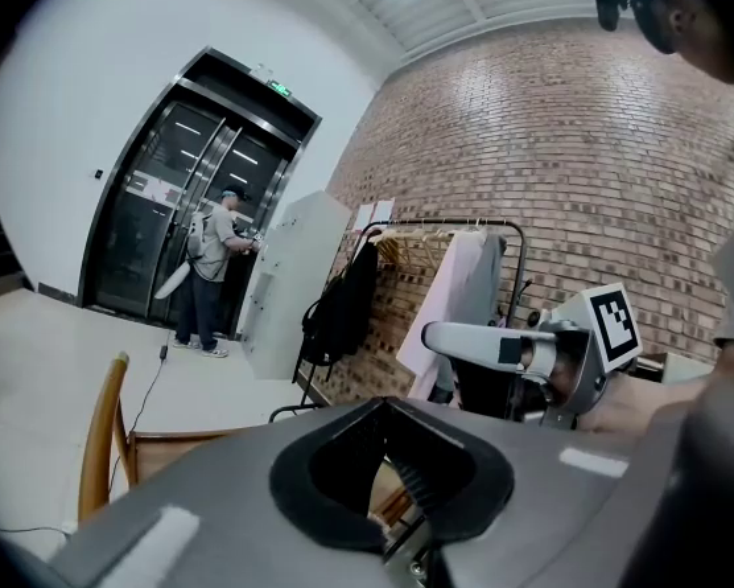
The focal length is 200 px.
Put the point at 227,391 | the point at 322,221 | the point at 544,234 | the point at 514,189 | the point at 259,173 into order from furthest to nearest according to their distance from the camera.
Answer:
the point at 259,173 > the point at 322,221 > the point at 227,391 > the point at 514,189 > the point at 544,234

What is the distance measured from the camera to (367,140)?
2.30m

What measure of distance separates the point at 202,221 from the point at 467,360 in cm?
223.3

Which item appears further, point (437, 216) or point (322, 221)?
point (322, 221)

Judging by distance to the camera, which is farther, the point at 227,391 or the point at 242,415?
the point at 227,391

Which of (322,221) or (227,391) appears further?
(322,221)

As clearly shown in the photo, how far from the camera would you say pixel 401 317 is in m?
1.26

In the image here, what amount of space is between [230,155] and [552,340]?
3139mm

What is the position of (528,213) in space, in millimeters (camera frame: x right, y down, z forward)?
(859, -447, 846)

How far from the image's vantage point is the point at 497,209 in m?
0.98

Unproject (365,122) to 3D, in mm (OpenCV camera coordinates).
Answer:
(-67, -2693, 2596)

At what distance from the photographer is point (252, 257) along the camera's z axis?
2.33m

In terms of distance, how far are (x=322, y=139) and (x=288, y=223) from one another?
1577mm

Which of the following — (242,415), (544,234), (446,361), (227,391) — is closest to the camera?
(446,361)

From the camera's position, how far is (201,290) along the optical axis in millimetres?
1582

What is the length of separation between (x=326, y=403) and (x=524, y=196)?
2.02 meters

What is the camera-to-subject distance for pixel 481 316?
512mm

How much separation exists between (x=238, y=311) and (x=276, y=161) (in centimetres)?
203.3

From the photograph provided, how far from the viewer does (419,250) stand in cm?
129.4

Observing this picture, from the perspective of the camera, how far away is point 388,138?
6.485 ft

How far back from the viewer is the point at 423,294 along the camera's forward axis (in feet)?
3.93

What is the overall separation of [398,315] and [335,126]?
306.2 centimetres

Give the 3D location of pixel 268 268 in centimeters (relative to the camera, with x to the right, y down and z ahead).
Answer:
(-93.7, -24.4, 180.7)
